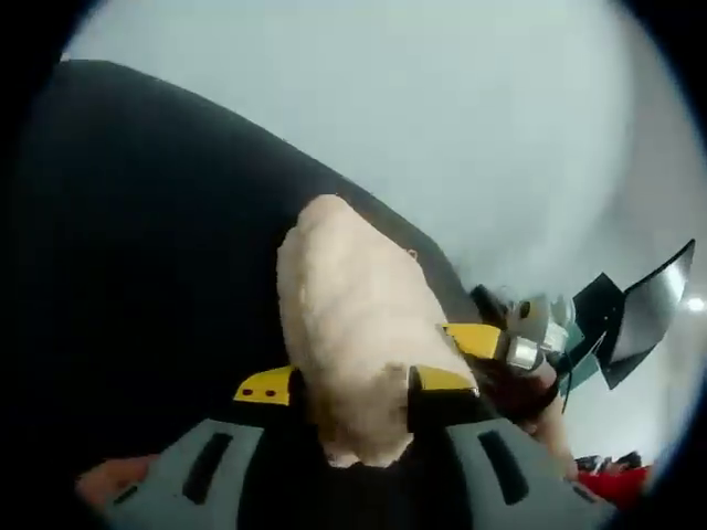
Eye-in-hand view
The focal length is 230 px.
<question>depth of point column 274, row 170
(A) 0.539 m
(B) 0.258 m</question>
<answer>B</answer>
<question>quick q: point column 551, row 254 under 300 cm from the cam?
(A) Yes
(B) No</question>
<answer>A</answer>
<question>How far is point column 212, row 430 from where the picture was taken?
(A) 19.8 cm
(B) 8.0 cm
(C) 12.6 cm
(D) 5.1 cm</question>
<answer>D</answer>
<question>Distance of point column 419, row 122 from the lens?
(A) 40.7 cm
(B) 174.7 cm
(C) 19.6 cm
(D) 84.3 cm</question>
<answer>A</answer>
